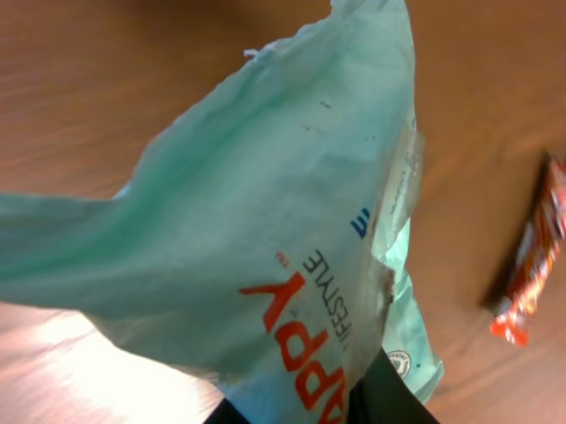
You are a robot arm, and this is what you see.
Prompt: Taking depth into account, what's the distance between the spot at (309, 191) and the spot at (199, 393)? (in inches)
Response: 9.5 inches.

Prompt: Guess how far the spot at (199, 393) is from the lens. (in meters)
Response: 0.267 meters.

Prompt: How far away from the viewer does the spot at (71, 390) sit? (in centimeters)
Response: 23.6 centimeters.

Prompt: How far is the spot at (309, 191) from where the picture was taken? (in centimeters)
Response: 7.4 centimeters.

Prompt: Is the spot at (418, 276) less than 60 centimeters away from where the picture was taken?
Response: Yes.

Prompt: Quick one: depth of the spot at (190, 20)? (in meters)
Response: 0.214 meters.

